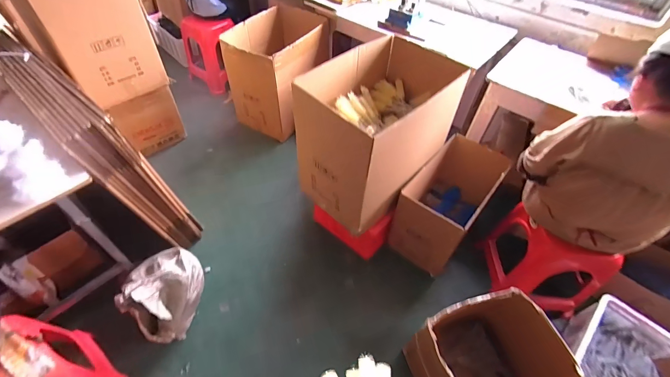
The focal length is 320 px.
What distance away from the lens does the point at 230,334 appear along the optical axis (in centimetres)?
148.2

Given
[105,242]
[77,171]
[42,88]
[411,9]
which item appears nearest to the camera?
[77,171]

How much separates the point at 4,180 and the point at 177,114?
1.222 meters

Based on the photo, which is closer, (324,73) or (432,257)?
(324,73)

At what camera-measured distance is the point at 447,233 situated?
1400mm

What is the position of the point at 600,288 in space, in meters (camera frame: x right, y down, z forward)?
(1.130, 0.425, 1.349)

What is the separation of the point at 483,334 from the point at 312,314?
0.822 meters

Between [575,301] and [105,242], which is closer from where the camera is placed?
[105,242]

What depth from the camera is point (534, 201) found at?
1278 millimetres

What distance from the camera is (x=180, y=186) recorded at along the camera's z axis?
2.097 metres

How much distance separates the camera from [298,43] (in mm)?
1959

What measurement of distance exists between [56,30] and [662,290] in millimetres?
3157

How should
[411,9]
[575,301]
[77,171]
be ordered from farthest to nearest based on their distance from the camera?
1. [411,9]
2. [575,301]
3. [77,171]

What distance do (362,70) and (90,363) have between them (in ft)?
5.361

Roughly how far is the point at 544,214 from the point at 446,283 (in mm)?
531

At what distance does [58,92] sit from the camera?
3.792ft

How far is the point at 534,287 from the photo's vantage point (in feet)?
4.934

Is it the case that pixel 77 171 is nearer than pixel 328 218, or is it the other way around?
pixel 77 171

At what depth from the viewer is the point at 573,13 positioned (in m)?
1.900

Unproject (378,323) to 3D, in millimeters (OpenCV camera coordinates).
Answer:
(222, 680, 1598)

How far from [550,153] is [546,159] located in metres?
0.025

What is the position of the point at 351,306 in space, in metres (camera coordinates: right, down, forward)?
(0.085, 0.619, 1.664)

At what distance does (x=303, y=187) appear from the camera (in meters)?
1.584
